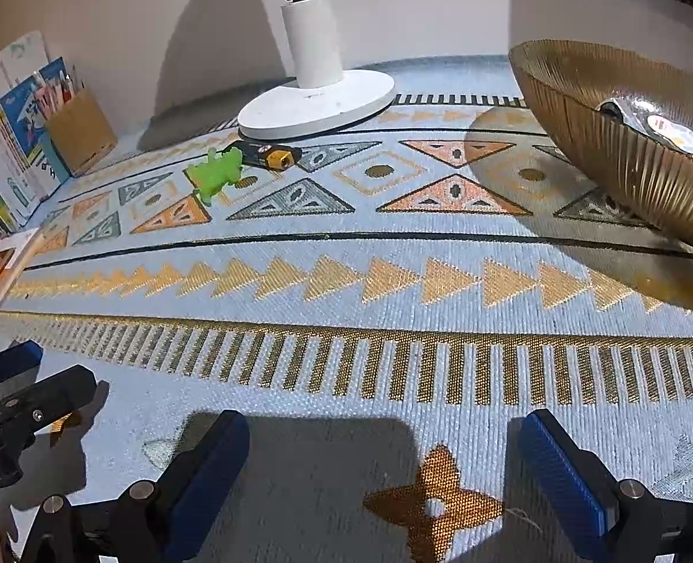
As far as I can tell, point (269, 251) is 192 mm from the camera.
As far as I can tell, point (243, 231) is 211 mm from the camera.
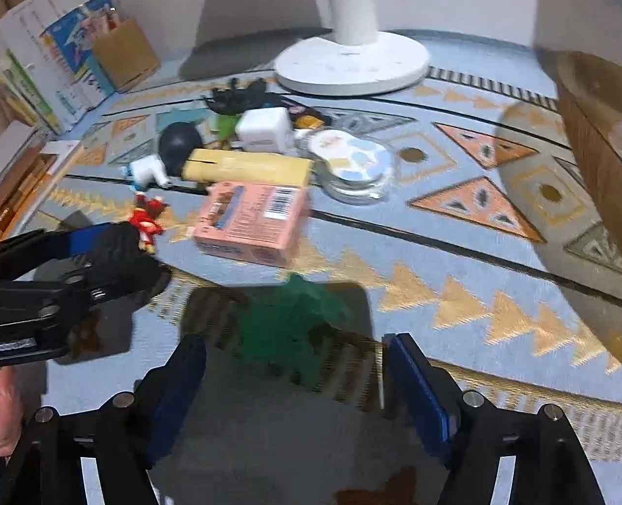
As far as I can tell, point (497, 131) is 184 mm from the camera.
As far as I can tell, point (397, 308) is 131 mm from the camera.
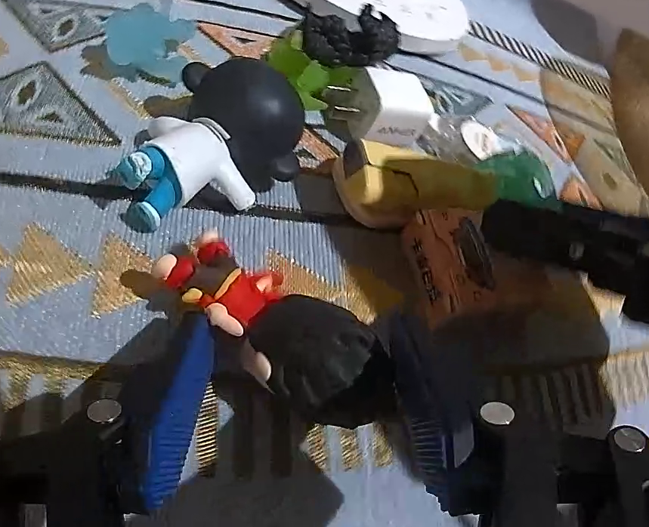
As far as I can tell, point (237, 201) is 146 mm from the camera.
As far as I can tell, point (569, 242) is 127 mm from the camera.
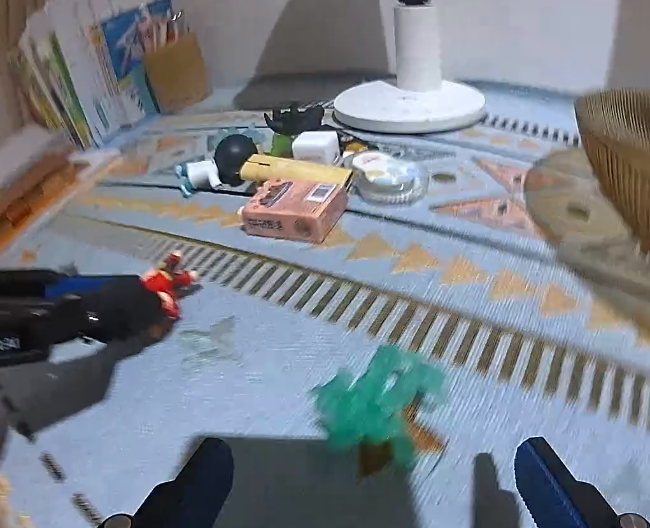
As far as I can tell, point (158, 393) is 173 mm from the camera.
As far as I can tell, point (77, 192) is 410 mm from the camera.
